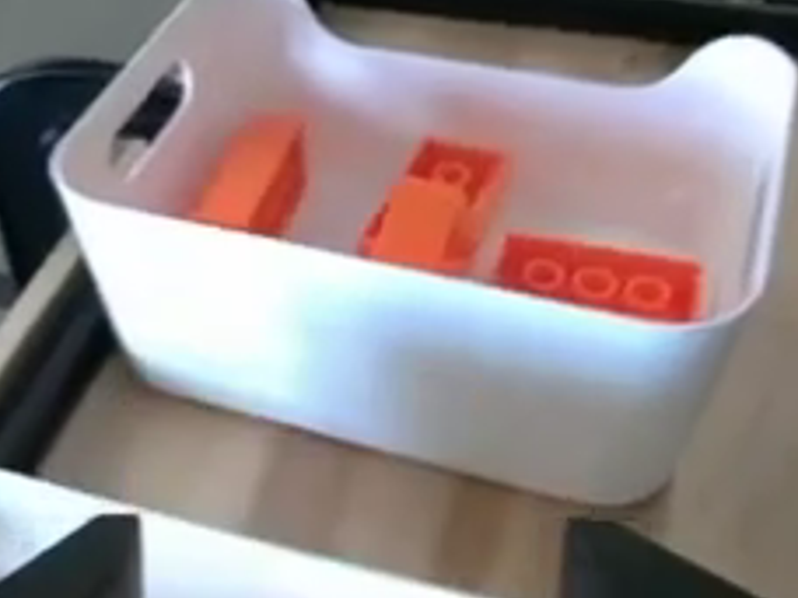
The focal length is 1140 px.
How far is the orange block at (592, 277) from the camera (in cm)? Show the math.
True span ≈ 6.2 cm
Opposite edges: (503, 262), (700, 295)
Span in pixels = √((700 - 503)² + (295 - 262)²) = 200 px
Depth = focal length · true span / span in pixels = 1140 · 6.2 / 200 = 35.3 cm
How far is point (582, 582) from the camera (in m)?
0.100
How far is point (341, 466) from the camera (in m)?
0.347
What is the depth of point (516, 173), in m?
0.409
